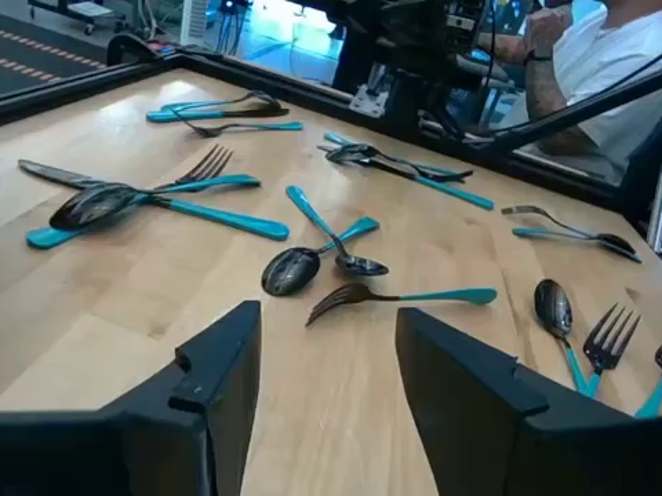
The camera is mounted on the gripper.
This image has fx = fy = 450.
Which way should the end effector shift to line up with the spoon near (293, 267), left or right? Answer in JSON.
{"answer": "left"}

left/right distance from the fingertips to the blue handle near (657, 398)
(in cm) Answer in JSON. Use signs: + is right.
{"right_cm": 25.2}

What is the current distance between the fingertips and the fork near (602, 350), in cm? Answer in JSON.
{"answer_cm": 33.8}

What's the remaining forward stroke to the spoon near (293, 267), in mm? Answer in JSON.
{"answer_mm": 207}

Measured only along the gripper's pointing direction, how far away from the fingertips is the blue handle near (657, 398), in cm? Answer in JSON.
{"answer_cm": 16.9}

